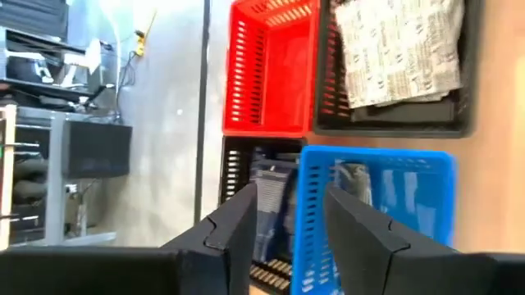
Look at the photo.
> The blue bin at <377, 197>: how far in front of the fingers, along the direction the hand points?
Around 4.6 inches to go.
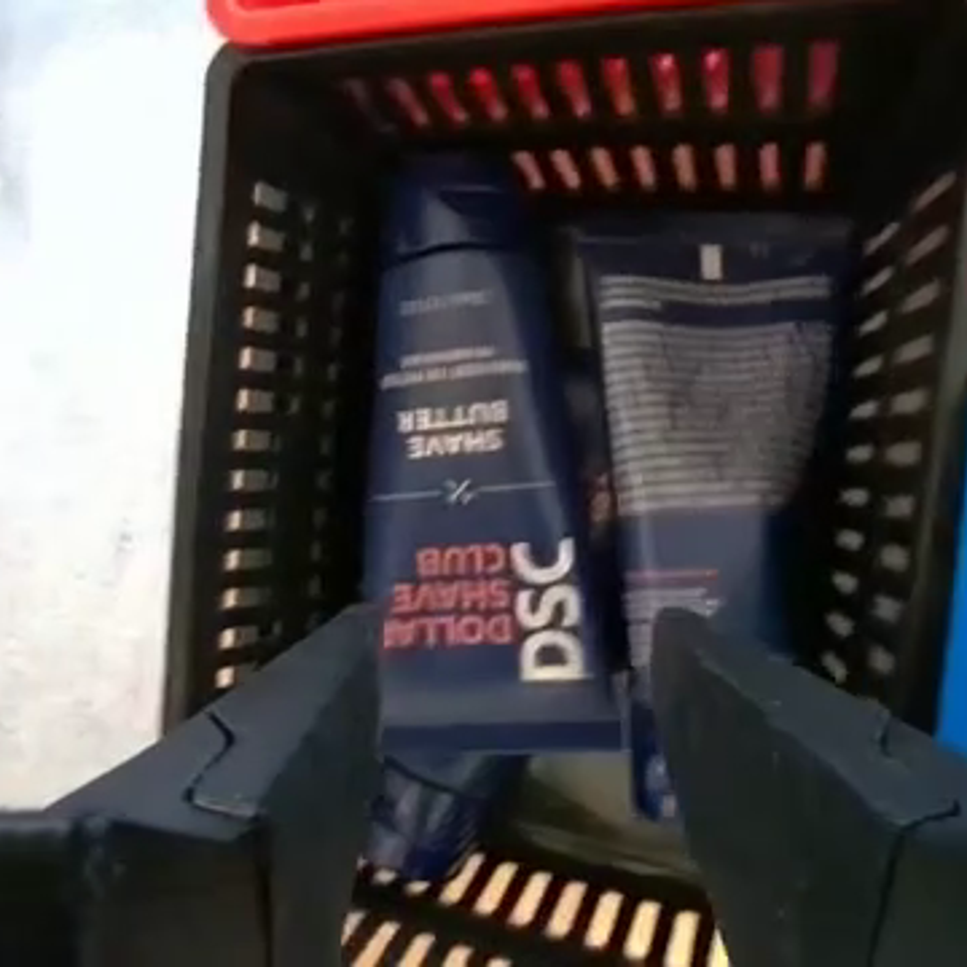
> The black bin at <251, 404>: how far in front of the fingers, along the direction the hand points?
Around 1.9 inches to go.
